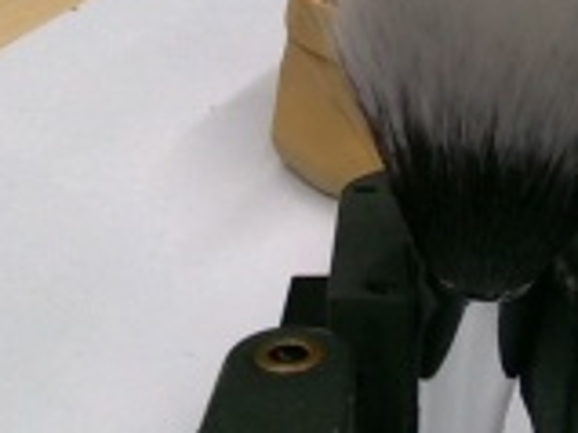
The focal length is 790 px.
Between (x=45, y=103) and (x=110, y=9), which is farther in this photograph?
(x=110, y=9)

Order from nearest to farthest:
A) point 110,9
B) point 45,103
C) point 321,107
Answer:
point 321,107 → point 45,103 → point 110,9

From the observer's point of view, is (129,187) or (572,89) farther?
(129,187)

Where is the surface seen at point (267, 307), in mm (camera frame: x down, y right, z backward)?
(31, -6, -275)

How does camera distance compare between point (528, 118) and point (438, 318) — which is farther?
point (438, 318)

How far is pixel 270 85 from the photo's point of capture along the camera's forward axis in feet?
1.199

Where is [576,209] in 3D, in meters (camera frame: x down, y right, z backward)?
(-0.001, 0.027, -0.072)

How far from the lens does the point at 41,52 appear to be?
1.252 feet

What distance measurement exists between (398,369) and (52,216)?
248 mm

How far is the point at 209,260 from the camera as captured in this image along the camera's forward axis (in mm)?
291

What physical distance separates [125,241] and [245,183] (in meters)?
0.052

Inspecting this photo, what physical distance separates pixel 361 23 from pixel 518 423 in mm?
197

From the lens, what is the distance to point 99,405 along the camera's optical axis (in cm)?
25.0

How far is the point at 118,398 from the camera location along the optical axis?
25.1cm

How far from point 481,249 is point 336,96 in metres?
0.209

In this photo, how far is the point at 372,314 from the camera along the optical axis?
0.261ft

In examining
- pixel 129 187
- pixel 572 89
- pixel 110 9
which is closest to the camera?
pixel 572 89

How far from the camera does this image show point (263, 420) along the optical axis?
6.6 cm

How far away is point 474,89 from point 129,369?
21.1 cm

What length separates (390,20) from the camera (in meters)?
0.070

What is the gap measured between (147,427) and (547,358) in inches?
7.07

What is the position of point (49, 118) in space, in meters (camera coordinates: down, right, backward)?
(-0.041, -0.098, -0.349)

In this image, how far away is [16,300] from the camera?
0.281 metres
